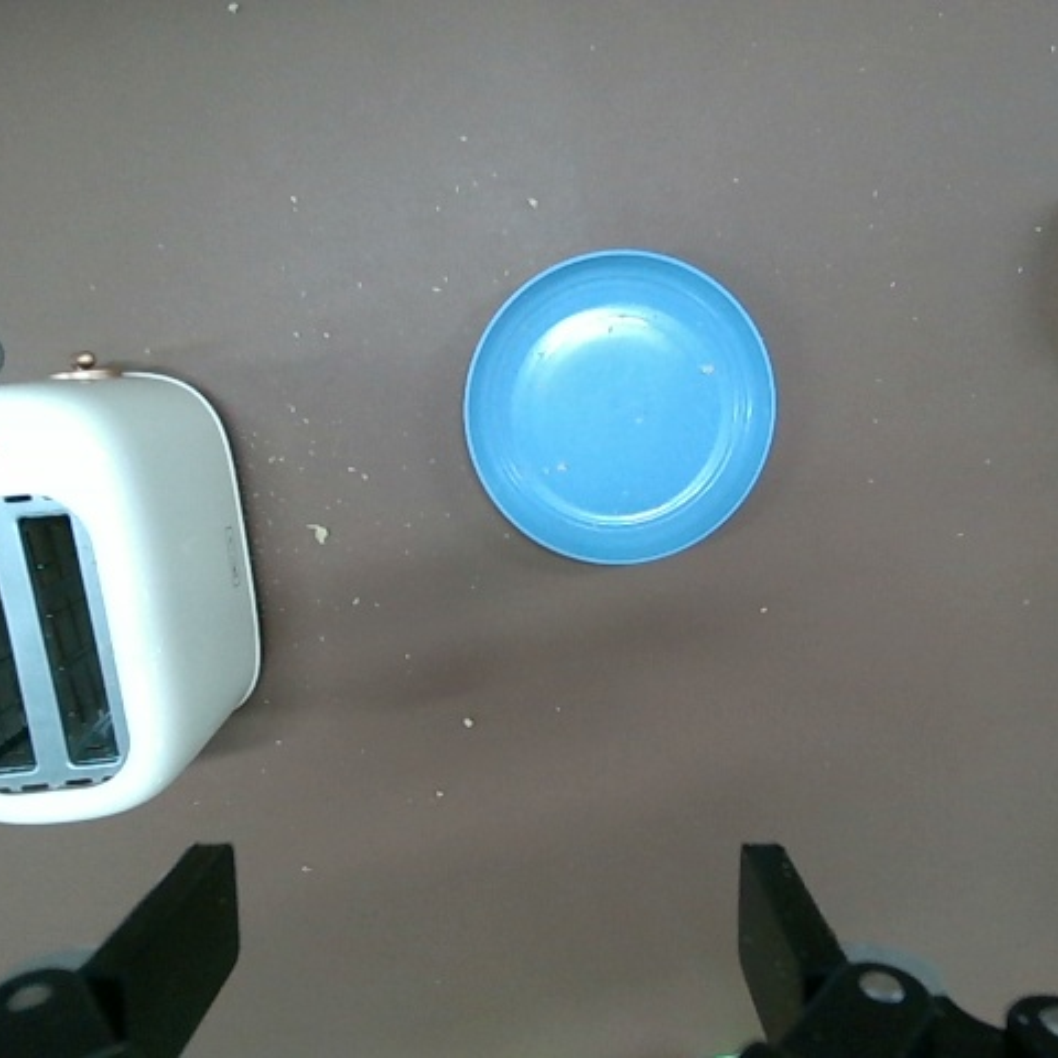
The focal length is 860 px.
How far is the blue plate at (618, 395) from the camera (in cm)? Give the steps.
Actual span ≈ 19.8 cm
Edges: (620, 252), (620, 563)
Span in the image = 563 - 252 = 311 px
Distance from the camera = focal length * actual span / span in the image = 860 * 19.8 / 311 = 54.8 cm
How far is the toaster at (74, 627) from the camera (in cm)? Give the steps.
Actual span ≈ 21.7 cm
Edges: (28, 382), (109, 813)
Span in the image = sqrt((109 - 28)^2 + (813 - 382)^2) = 439 px
Distance from the camera = focal length * actual span / span in the image = 860 * 21.7 / 439 = 42.5 cm
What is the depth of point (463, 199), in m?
0.534
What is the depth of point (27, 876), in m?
0.610
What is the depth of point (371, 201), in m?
0.531
